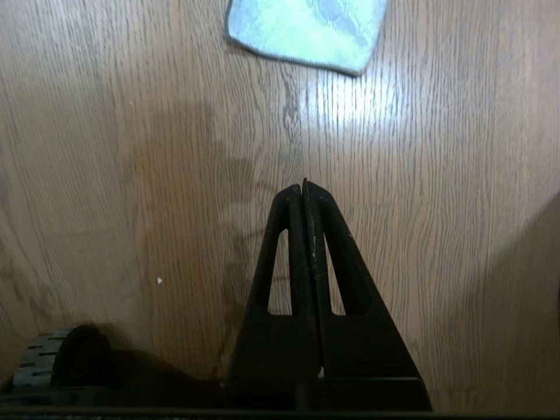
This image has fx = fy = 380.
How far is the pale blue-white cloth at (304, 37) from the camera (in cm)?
45.5
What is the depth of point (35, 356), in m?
0.463
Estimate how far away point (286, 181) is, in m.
0.510
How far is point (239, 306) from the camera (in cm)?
55.1
